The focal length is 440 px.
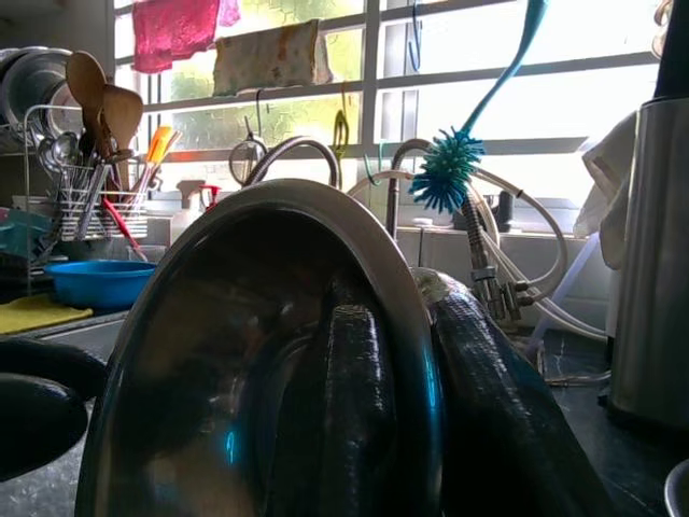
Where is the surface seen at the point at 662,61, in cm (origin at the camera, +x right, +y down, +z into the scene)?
(24.8, -14.7, 33.4)

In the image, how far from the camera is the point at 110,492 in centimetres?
13.9

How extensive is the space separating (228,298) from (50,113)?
2.763ft

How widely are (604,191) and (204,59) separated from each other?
29.45 inches

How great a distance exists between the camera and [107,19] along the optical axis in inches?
37.65

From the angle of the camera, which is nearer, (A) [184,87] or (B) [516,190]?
(B) [516,190]

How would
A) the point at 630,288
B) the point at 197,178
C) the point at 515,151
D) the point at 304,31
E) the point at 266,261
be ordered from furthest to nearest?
1. the point at 197,178
2. the point at 304,31
3. the point at 515,151
4. the point at 630,288
5. the point at 266,261

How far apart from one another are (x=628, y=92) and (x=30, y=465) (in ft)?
2.238

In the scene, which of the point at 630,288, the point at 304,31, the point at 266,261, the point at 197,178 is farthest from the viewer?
the point at 197,178

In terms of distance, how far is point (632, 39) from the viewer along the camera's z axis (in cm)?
54.4

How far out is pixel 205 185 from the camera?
79.5cm

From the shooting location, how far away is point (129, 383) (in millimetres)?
149

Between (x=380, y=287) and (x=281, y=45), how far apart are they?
2.600 ft

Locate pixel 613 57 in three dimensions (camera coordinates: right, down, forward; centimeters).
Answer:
(34.8, -25.0, 55.4)

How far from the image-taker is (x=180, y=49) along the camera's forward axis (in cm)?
86.7

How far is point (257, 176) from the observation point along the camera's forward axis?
0.565 m

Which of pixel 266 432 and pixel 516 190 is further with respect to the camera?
pixel 516 190

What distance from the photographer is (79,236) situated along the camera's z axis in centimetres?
75.1

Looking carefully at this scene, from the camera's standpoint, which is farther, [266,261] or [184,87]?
[184,87]

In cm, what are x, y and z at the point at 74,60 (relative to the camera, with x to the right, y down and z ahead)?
(-43.7, -31.0, 69.8)

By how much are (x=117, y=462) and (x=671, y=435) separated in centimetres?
35.1

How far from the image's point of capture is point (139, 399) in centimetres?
15.0

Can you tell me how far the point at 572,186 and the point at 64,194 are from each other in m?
0.808
